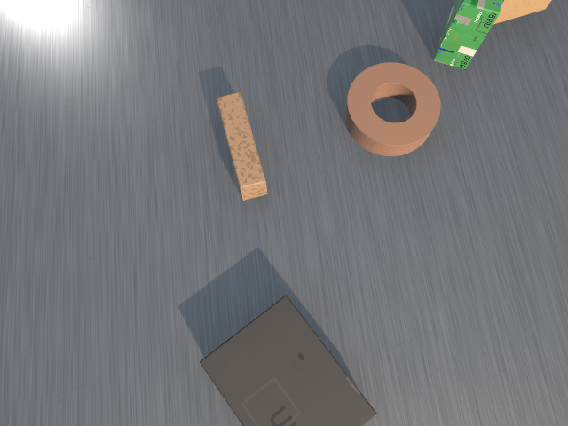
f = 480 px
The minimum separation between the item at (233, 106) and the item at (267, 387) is 7 centimetres.
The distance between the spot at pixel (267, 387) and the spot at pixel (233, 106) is 18 centimetres.
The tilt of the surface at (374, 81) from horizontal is 0°.
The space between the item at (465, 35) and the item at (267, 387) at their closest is 21 centimetres.
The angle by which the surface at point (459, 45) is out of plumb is 0°.
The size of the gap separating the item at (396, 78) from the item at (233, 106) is 7 centimetres.
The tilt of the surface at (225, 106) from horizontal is 0°.
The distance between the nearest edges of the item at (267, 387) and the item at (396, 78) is 12 centimetres.
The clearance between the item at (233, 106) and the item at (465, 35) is 15 centimetres.
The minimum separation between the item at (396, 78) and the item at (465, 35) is 3 centimetres.
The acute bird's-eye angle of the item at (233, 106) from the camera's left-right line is 75°.
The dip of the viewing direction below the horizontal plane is 73°.
